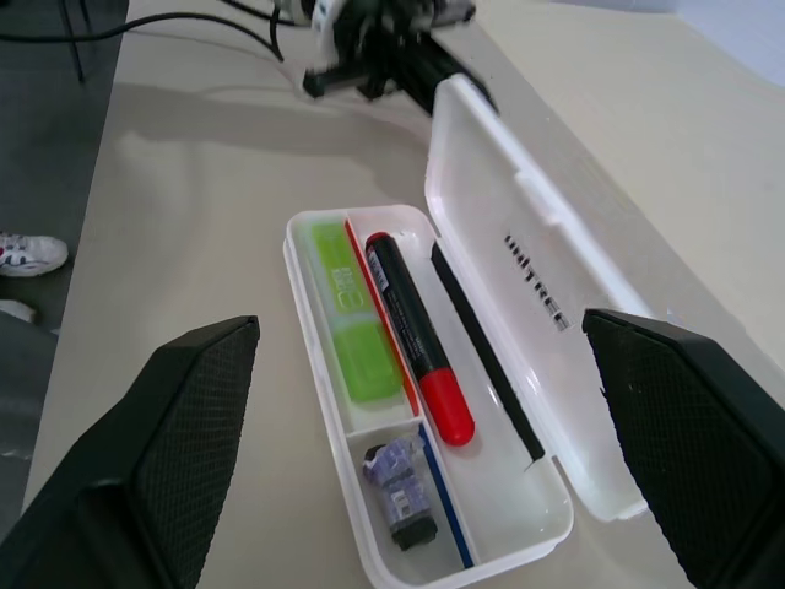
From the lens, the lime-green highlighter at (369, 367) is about 23.7 cm away.
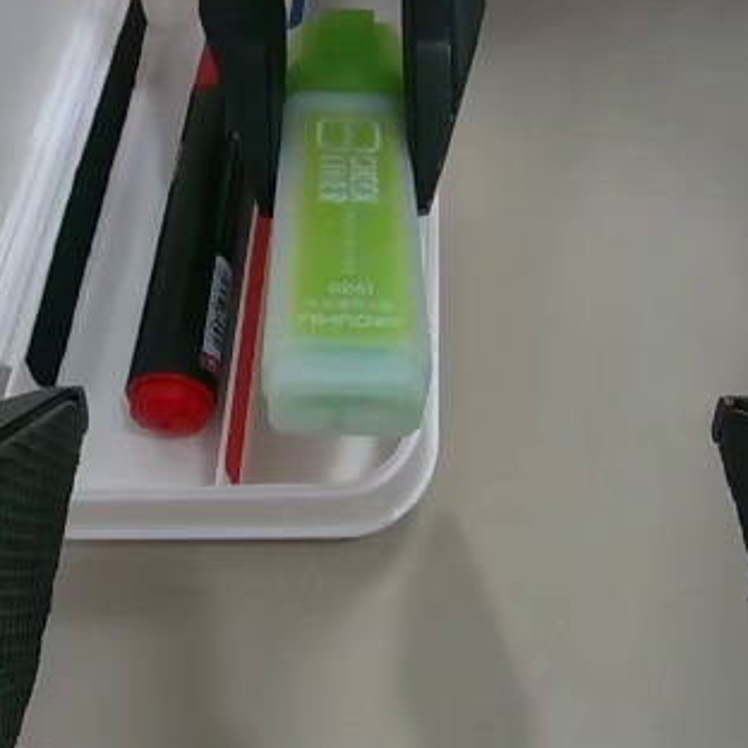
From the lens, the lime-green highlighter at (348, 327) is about 13.8 cm away.
